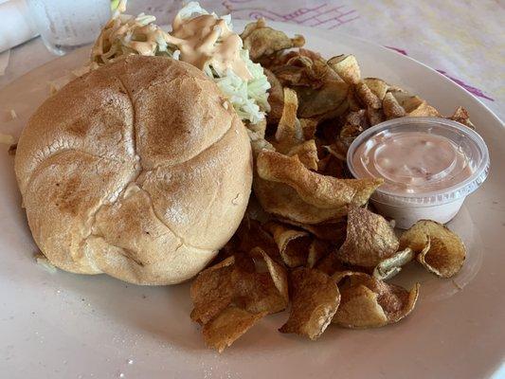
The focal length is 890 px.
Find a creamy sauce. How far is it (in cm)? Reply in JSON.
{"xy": [412, 162], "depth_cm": 45.2}
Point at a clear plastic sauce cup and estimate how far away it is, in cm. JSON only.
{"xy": [421, 167], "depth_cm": 44.9}
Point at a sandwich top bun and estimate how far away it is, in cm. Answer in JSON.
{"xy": [135, 171], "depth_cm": 40.7}
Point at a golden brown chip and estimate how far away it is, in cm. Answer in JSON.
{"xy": [315, 182], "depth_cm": 41.9}
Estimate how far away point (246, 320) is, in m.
0.40
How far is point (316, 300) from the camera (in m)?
0.40
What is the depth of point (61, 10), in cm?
59.6
